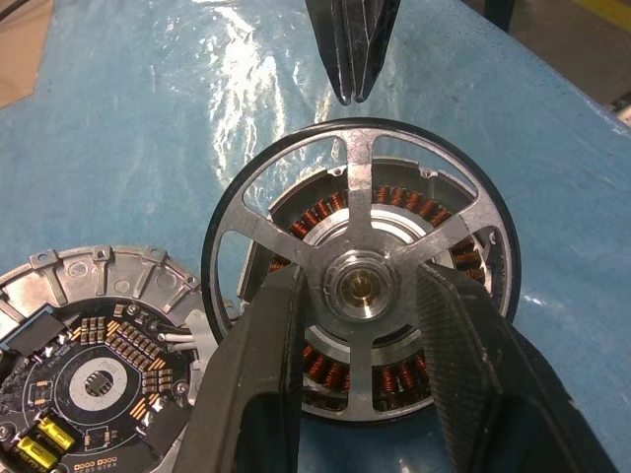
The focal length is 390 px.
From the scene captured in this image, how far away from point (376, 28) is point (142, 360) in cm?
12.8

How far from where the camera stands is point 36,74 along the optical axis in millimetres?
367

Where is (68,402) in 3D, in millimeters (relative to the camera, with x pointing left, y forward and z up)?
(71, 109, -47)

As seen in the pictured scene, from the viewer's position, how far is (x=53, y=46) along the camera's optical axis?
0.388 metres

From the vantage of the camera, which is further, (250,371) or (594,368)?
(594,368)

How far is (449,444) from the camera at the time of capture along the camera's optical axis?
7.9 centimetres

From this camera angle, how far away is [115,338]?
12.2cm

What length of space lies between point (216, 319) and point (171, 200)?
0.129 meters

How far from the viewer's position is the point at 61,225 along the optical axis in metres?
0.246

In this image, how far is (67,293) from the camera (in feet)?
0.404

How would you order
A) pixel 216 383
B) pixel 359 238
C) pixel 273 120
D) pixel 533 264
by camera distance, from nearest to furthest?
pixel 216 383 < pixel 359 238 < pixel 533 264 < pixel 273 120

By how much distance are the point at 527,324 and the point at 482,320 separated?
0.095 m

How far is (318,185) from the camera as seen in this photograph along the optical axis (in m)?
0.141

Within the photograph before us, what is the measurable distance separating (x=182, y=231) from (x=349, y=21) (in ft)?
0.469

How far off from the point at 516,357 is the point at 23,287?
13.7cm

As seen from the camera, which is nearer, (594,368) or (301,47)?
(594,368)

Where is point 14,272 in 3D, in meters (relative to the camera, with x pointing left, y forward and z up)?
(0.096, 0.121, -0.011)

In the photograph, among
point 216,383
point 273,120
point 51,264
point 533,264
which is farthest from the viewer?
point 273,120

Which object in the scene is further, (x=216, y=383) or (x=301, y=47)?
(x=301, y=47)

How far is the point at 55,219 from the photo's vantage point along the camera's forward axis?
9.84 inches

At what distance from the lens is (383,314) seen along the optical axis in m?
0.103

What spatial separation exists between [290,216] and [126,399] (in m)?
0.079

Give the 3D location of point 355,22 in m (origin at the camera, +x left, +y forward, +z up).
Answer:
(-0.012, 0.121, 0.069)
